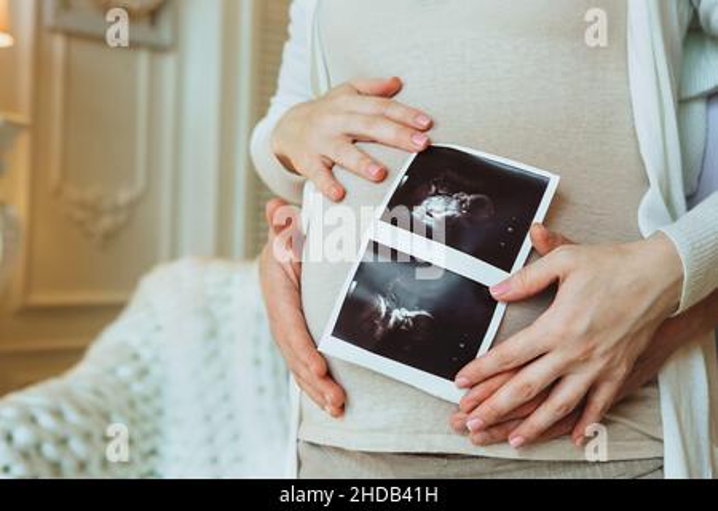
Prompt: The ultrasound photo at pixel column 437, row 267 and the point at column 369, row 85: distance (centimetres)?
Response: From the ultrasound photo at pixel column 437, row 267 to the point at column 369, row 85 it is 15.5 cm.

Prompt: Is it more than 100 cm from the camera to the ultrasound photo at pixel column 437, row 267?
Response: nope

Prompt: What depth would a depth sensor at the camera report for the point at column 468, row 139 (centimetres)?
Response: The distance between the lens and the point at column 468, row 139 is 83.0 cm.

